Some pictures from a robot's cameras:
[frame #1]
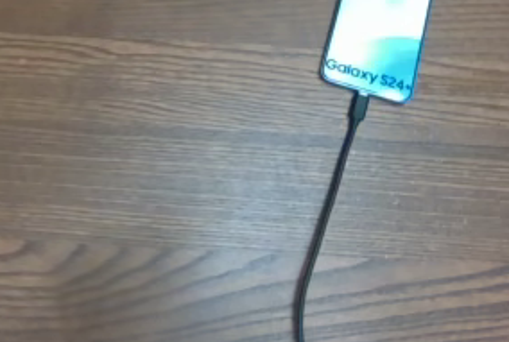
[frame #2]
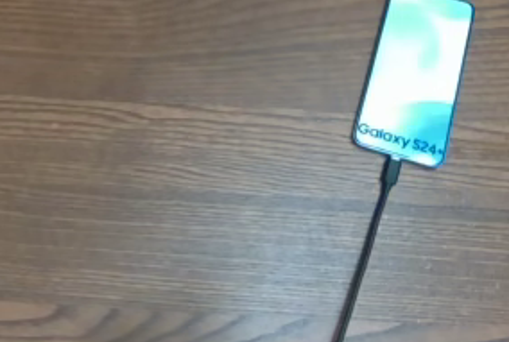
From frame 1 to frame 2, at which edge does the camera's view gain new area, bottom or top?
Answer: top
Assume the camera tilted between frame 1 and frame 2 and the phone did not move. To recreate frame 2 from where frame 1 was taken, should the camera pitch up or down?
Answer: up
